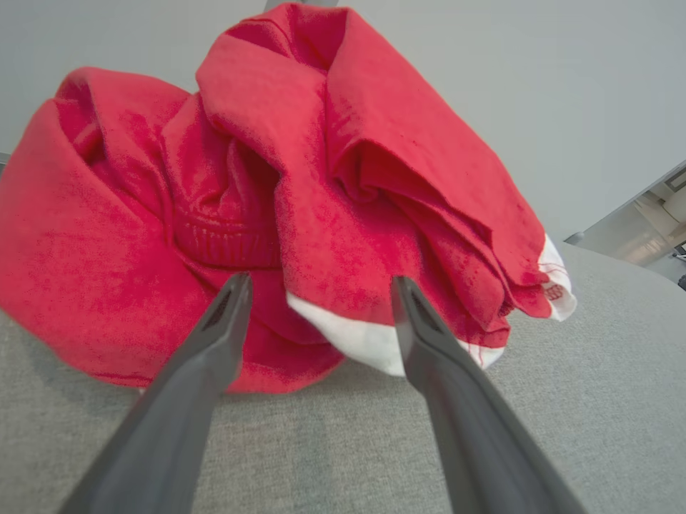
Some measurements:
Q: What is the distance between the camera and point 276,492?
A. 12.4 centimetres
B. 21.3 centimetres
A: A. 12.4 centimetres
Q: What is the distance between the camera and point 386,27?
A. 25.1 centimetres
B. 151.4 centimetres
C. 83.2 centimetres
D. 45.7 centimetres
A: D. 45.7 centimetres
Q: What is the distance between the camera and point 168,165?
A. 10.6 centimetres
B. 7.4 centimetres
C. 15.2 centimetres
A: A. 10.6 centimetres
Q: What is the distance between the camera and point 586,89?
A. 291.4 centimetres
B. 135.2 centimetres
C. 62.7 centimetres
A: C. 62.7 centimetres
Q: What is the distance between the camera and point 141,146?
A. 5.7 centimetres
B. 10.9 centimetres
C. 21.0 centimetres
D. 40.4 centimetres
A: B. 10.9 centimetres
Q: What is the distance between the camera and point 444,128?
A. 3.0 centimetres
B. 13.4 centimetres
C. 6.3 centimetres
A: B. 13.4 centimetres
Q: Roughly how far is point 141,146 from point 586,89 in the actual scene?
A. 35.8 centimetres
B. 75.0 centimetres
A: B. 75.0 centimetres
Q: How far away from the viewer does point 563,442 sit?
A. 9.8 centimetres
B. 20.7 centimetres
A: B. 20.7 centimetres
